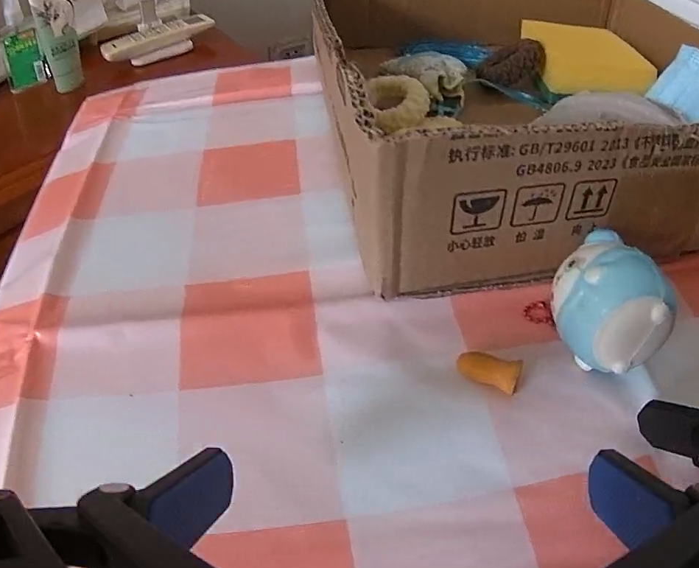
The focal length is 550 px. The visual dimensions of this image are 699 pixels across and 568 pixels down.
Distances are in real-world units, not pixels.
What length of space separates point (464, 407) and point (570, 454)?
0.041 metres

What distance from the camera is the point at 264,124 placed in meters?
0.324

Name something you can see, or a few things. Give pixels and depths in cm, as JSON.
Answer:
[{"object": "bench", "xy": [239, 242], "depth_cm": 24.9}, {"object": "earplug", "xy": [490, 372], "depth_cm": 18.5}, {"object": "toy", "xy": [611, 311], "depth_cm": 16.5}]

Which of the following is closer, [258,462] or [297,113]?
[258,462]

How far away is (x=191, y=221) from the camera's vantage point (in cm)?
26.1

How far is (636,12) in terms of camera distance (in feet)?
1.137

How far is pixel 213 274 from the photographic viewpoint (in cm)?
23.4

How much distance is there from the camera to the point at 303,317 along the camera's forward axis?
21.6cm

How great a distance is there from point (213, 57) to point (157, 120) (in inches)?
10.16

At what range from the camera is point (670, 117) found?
0.751 feet

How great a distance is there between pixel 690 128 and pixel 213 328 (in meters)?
0.202

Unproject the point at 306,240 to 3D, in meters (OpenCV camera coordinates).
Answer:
(-0.020, -0.020, 0.249)

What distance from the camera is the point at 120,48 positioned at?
1.747 feet

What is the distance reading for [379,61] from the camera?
1.183 ft

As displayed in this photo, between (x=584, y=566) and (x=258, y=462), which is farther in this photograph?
(x=258, y=462)

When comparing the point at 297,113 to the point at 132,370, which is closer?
the point at 132,370

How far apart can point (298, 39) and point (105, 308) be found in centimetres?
85.1

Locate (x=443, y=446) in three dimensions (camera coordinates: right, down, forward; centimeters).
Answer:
(3.1, 5.4, 17.5)
